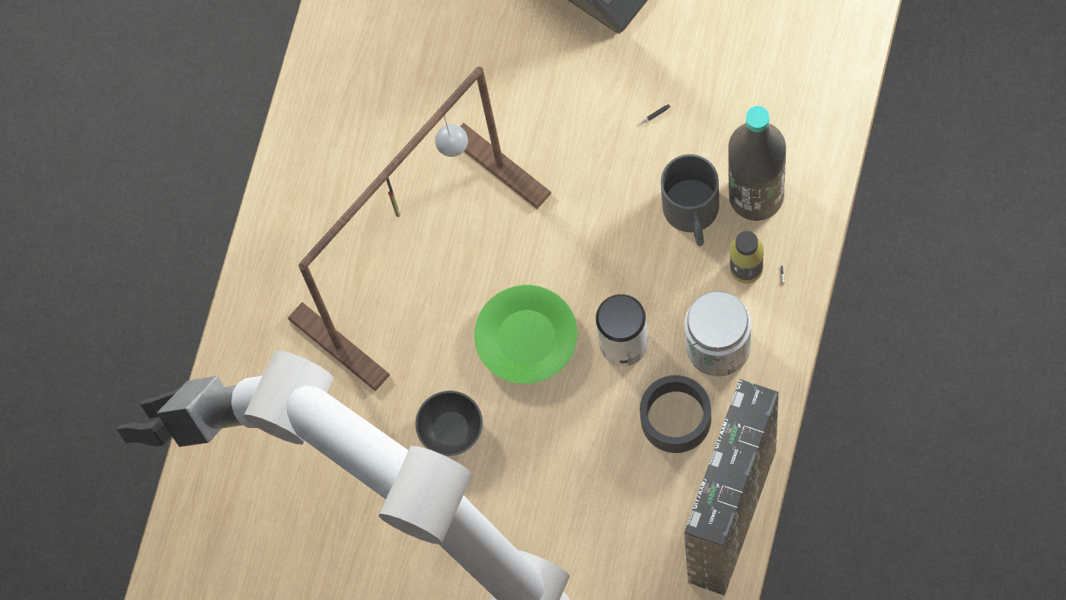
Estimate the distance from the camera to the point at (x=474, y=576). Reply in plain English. Maybe 3.70 meters.
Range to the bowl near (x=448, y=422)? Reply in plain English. Its depth is about 4.12 meters.
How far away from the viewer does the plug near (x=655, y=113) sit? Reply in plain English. Around 4.23 meters.
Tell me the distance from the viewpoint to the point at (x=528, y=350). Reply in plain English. Close to 4.15 meters.
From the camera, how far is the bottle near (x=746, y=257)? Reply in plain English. It's roughly 4.07 meters from the lens.
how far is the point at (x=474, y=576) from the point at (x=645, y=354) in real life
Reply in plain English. That's roughly 0.56 meters.
